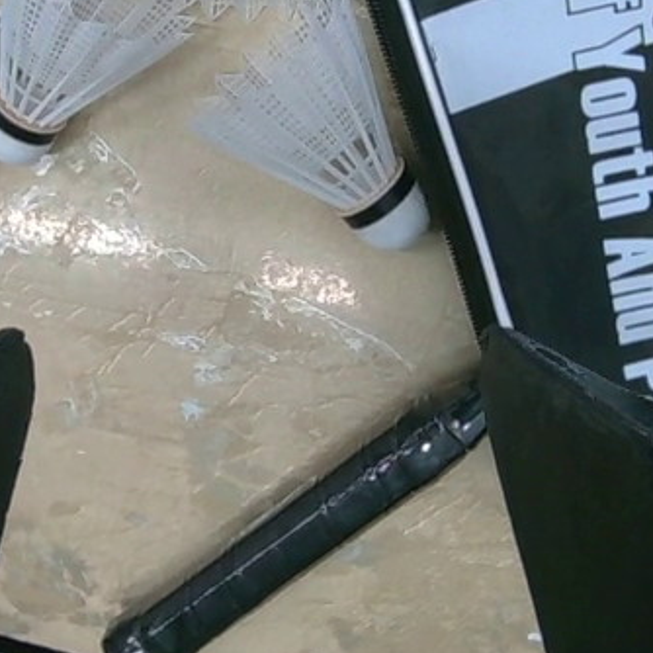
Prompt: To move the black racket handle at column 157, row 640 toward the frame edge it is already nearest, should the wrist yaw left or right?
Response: right

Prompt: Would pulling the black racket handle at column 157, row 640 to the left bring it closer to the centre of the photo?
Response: no

